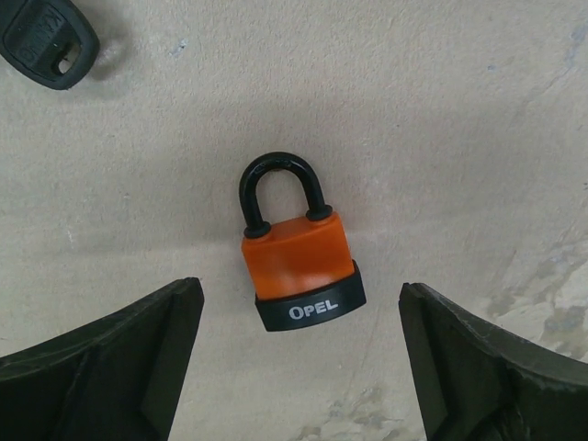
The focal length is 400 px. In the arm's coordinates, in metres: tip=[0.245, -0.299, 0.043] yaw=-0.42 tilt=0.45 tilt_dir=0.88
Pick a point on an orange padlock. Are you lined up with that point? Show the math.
Orange padlock: at (302, 268)
Where the gripper would land: (297, 272)
Offset right in the image ≈ 0.001 m
Offset up in the image ≈ 0.002 m
Image right, in the arm's axes = (cos(yaw), sin(yaw)) = (cos(-0.42), sin(-0.42)) = (0.913, -0.408)
Image up, in the arm's axes = (-sin(yaw), cos(yaw)) = (0.408, 0.913)
Move = offset right · image right + offset up · image up = 0.001 · (0.913, -0.408) + 0.002 · (0.408, 0.913) = (0.002, 0.001) m
Target = tip + move = (0.245, -0.299) + (0.002, 0.001) = (0.247, -0.298) m
Distance to move = √(0.002² + 0.001²) = 0.002 m
Lined up (within 0.02 m)? 0.002 < 0.02, so yes
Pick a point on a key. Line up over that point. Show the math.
Key: at (40, 32)
Where the gripper would land: (297, 272)
Offset right in the image ≈ -0.075 m
Offset up in the image ≈ 0.086 m
Image right, in the arm's axes = (cos(yaw), sin(yaw)) = (cos(-0.42), sin(-0.42)) = (0.913, -0.408)
Image up, in the arm's axes = (-sin(yaw), cos(yaw)) = (0.408, 0.913)
Move = offset right · image right + offset up · image up = -0.075 · (0.913, -0.408) + 0.086 · (0.408, 0.913) = (-0.033, 0.109) m
Target = tip + move = (0.245, -0.299) + (-0.033, 0.109) = (0.212, -0.190) m
Distance to move = √((-0.033)² + 0.109²) = 0.114 m
Lined up before the move (within 0.02 m)? 0.114 ≥ 0.02, so no
